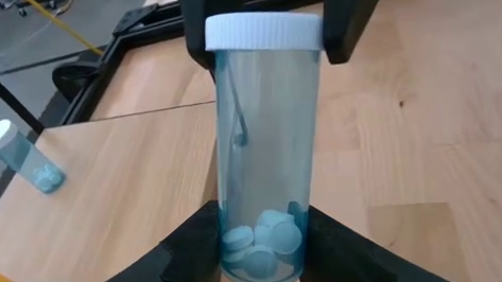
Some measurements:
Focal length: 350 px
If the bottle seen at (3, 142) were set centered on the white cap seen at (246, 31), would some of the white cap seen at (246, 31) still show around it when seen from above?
no
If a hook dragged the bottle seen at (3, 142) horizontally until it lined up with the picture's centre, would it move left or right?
right
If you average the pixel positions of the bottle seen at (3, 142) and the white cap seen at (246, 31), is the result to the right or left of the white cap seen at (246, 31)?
left
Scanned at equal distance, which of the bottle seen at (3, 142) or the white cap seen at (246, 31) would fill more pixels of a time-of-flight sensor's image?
the bottle
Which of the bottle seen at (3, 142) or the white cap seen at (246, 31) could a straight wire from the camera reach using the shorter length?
the white cap
